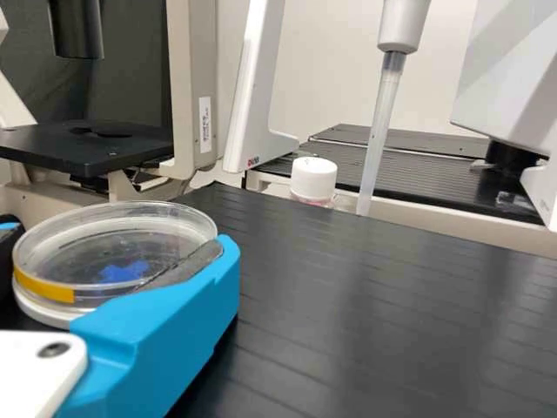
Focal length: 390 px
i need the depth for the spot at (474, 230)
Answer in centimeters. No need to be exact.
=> The z-distance from the camera to the spot at (474, 230) is 33 centimeters.
